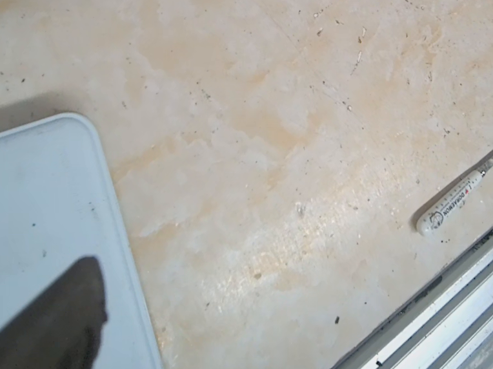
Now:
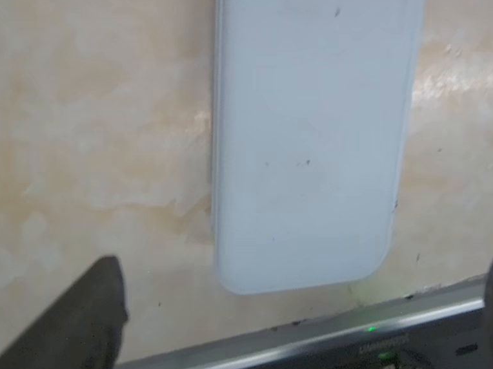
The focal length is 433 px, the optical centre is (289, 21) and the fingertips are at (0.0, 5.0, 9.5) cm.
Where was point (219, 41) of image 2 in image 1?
out of view
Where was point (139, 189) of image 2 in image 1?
out of view
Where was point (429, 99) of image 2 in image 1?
[178, 269]
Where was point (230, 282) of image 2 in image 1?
out of view
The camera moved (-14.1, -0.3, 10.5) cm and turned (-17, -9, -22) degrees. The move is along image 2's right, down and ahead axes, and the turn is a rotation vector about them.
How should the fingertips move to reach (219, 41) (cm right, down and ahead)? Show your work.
Same point in image 1: out of view, so can't triangulate
Estimated depth ≈ 18.0 cm
Right of the camera = (x - centre x) × depth / focal length = (219 - 289) × 18.0 / 433 = -2.9 cm
Down from the camera = (y - centre y) × depth / focal length = (41 - 21) × 18.0 / 433 = 0.8 cm
Offset = (right, down, depth) - fingertips = (-2.9, 0.8, 18.0) - (0.0, 5.0, 9.5) = (-2.9, -4.2, 8.5) cm
Would the fingertips close on that exact spot? no
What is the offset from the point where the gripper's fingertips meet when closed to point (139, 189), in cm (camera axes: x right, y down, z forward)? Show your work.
Same point in image 1: out of view, so can't triangulate
Estimated depth ≈ 21.5 cm
Right of the camera ≈ -7.4 cm
Down from the camera ≈ 7.8 cm
Offset = (right, down, depth) - fingertips = (-7.4, 7.8, 21.5) - (0.0, 5.0, 9.5) = (-7.4, 2.8, 12.0) cm
Would the fingertips close on that exact spot? no
